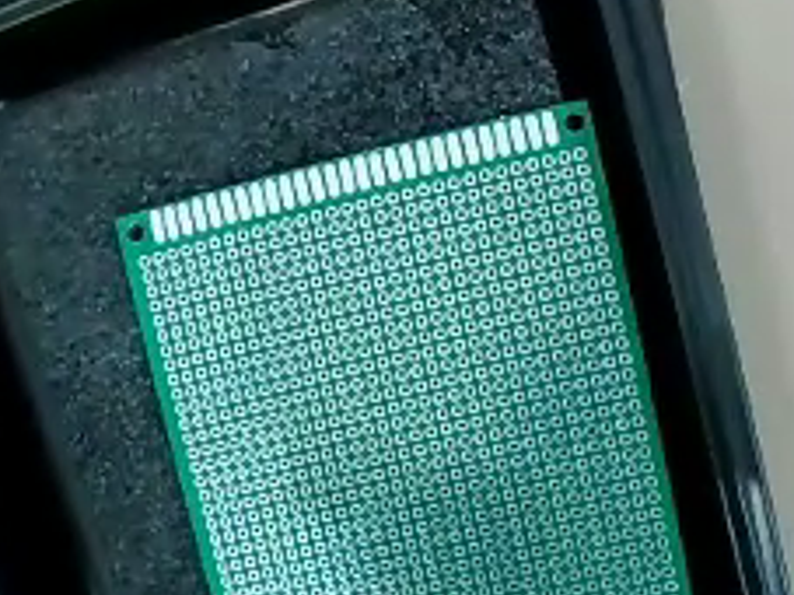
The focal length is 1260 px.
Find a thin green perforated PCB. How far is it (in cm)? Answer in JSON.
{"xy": [393, 330], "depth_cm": 20.3}
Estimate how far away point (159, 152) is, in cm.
20.2
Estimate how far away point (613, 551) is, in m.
0.204
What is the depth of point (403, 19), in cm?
19.0
